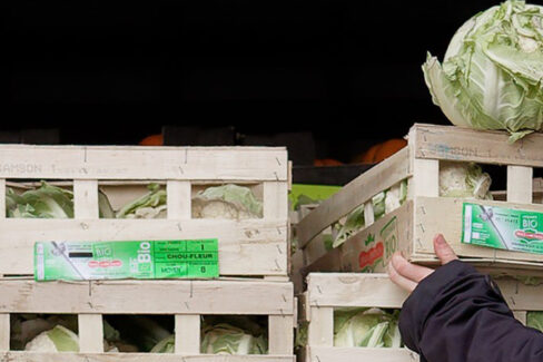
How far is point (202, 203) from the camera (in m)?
2.871
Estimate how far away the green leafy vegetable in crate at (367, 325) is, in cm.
282.8
